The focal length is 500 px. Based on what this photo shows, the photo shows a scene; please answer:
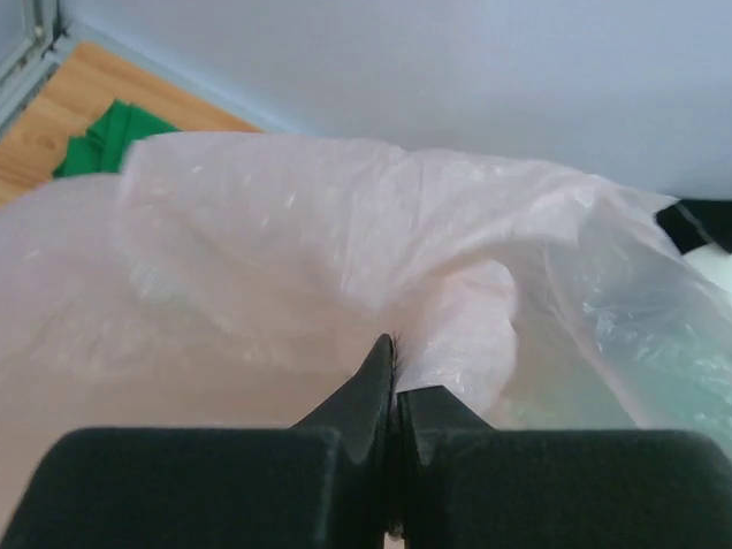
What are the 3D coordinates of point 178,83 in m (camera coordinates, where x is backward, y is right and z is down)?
(-0.637, -0.233, -0.239)

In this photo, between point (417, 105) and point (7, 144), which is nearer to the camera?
point (7, 144)

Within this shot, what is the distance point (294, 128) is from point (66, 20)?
28.8 cm

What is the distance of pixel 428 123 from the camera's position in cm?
64.5

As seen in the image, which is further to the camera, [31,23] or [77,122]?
[31,23]

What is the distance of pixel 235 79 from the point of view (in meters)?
0.643

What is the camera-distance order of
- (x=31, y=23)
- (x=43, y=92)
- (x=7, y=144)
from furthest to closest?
1. (x=31, y=23)
2. (x=43, y=92)
3. (x=7, y=144)

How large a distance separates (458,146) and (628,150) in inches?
8.67

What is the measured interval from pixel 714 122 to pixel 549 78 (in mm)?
209

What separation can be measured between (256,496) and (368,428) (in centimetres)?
4.8

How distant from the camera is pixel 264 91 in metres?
0.648

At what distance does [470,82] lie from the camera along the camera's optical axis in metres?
0.581

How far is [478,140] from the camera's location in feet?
2.141

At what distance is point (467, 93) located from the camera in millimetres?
596

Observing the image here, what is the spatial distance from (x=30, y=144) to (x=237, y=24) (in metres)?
0.253

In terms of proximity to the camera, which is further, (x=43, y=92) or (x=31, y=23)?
(x=31, y=23)

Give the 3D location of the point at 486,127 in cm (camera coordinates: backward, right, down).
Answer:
(-63.3, 15.6, -19.0)

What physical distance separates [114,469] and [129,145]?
21.64 inches

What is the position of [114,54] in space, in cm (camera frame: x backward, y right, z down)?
(-60.9, -29.9, -26.2)

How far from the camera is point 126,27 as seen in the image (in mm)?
607

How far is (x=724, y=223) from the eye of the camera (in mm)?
634

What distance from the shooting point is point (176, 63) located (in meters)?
0.636

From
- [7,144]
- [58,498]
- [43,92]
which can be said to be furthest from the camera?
[43,92]
